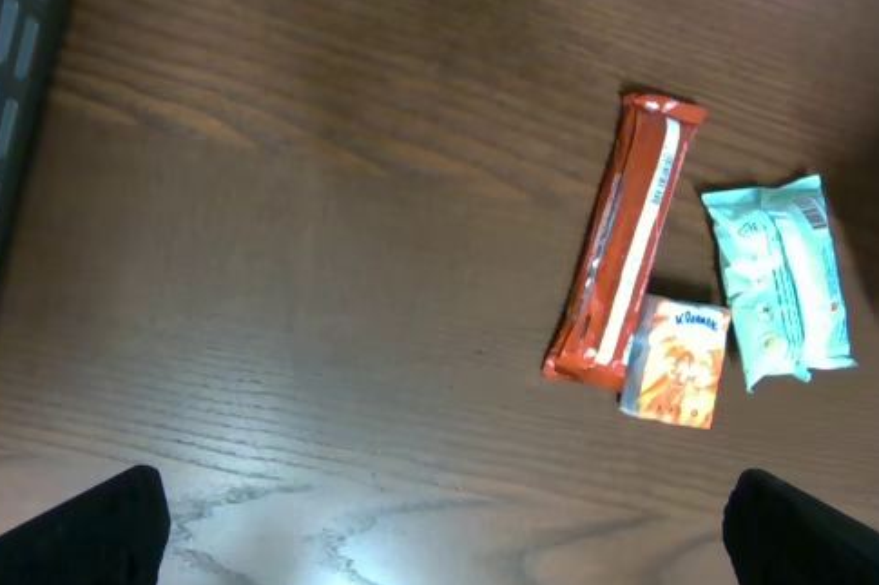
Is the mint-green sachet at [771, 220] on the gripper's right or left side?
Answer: right
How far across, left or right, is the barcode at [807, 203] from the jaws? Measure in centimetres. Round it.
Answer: right by 21
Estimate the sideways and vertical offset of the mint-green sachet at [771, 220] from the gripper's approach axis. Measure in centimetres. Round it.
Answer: right by 19, then down by 4
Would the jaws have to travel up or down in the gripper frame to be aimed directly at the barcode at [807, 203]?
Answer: down
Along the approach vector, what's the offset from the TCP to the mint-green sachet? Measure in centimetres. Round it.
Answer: 26
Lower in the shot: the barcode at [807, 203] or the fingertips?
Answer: the fingertips
